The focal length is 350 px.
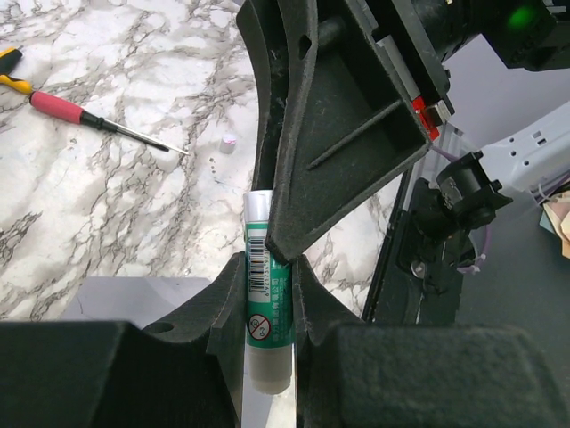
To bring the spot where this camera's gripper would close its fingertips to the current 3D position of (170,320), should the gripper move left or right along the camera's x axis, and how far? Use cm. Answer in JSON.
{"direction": "left", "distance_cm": 2.0}

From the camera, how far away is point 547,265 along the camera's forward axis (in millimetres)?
637

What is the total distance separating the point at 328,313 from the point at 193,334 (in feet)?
0.106

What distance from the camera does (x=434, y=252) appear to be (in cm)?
53.4

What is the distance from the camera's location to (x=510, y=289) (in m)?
0.570

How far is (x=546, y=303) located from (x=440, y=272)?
226mm

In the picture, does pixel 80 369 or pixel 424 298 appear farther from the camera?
pixel 424 298

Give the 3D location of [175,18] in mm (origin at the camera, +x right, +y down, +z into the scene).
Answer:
(-195, -348, 602)

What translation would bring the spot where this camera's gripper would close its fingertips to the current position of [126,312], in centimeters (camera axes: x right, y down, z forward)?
(-15.5, 7.5, 19.8)

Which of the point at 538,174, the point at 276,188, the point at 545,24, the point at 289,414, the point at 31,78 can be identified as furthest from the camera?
the point at 31,78

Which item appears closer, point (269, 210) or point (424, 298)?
point (269, 210)

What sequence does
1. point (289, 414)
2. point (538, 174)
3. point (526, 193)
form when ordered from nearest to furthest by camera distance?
point (289, 414), point (538, 174), point (526, 193)

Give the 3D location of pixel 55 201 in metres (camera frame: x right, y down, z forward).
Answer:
(-0.253, -0.019, 0.376)

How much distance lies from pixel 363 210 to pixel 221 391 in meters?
0.482

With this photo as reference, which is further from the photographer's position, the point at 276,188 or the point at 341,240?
the point at 341,240

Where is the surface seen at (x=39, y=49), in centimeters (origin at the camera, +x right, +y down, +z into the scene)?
(-33.5, -22.8, 46.6)

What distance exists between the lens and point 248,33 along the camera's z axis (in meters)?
0.168

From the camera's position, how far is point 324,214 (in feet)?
0.460

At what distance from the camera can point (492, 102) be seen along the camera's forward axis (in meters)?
0.677

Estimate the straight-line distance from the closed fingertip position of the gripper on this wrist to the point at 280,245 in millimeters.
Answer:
20

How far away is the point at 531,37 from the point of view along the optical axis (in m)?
0.191

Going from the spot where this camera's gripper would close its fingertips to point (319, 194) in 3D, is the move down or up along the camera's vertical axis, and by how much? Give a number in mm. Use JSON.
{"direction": "up", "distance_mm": 28}

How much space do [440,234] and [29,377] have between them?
21.89 inches

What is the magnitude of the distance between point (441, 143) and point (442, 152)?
0.029m

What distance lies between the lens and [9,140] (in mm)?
390

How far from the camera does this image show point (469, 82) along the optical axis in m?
0.668

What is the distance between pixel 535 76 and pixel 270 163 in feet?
2.245
